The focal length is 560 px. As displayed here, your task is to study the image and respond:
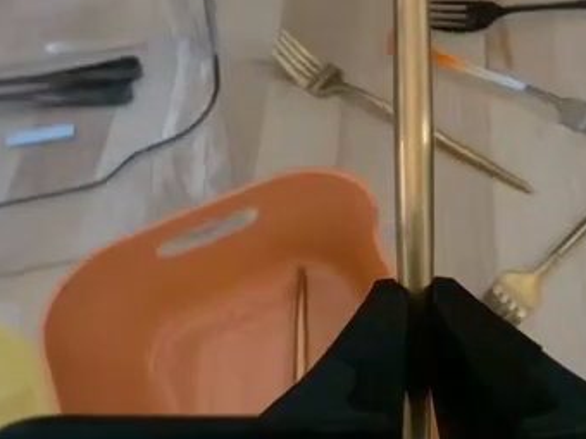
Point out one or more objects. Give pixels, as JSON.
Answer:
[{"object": "slim gold utensil", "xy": [405, 95]}]

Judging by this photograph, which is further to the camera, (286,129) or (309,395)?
(286,129)

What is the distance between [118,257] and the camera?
0.235 meters

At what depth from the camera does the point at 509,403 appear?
0.059m

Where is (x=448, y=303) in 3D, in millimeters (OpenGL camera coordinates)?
(26, -14, -91)

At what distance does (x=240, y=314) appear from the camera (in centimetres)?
29.5

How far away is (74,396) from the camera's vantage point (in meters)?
0.227

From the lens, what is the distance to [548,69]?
34.5 cm

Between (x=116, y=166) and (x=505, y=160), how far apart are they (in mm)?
231

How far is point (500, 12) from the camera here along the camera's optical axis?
362 millimetres

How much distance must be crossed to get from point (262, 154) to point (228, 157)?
0.021 meters

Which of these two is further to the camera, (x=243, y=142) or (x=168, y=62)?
(x=168, y=62)

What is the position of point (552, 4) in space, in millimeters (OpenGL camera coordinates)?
(178, 149, -361)

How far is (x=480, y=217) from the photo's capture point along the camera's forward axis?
0.308m

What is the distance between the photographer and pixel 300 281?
297 mm

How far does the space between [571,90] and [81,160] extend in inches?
12.04

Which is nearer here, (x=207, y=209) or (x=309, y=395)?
(x=309, y=395)
